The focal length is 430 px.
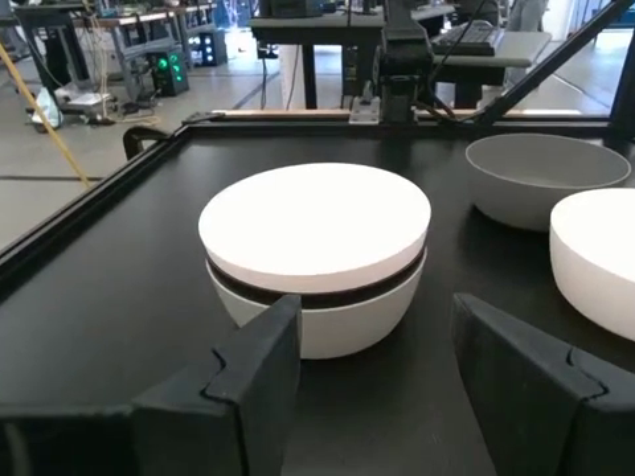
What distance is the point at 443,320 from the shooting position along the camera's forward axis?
1.063ft

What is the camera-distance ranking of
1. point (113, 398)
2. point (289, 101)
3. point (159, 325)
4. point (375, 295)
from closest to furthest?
point (375, 295), point (113, 398), point (159, 325), point (289, 101)

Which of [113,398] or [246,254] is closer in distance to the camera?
[246,254]

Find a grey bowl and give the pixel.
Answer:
(545, 175)

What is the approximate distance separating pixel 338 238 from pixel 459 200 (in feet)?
0.905

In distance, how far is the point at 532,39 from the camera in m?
1.176

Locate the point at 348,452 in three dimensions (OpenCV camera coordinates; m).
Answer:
(0.018, 0.121, 0.239)

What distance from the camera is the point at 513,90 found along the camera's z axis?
66.2 centimetres

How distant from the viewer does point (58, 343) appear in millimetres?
332

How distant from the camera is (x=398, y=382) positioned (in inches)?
10.93

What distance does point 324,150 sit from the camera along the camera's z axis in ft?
2.179

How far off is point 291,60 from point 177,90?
4.074 meters

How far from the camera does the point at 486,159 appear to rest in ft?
1.633

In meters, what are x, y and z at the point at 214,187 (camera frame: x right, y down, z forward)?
(-0.132, -0.066, 0.565)

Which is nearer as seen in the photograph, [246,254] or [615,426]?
[615,426]

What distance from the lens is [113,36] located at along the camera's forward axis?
4661mm

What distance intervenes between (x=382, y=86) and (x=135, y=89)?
4.776 meters

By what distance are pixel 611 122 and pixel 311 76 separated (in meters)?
1.158
